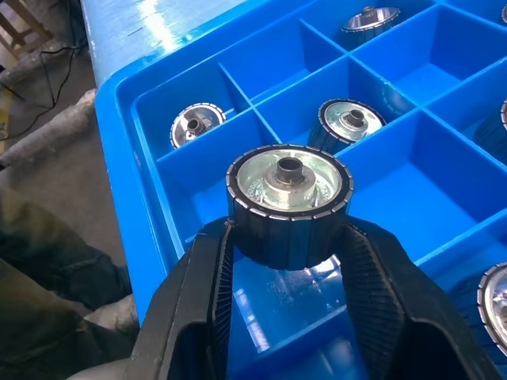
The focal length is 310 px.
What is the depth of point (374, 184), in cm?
15.8
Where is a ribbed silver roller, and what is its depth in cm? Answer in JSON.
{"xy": [198, 118], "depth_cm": 17.7}
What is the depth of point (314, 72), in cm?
16.0
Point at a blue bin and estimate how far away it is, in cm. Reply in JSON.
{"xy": [275, 59], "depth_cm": 19.8}
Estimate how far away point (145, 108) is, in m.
0.18
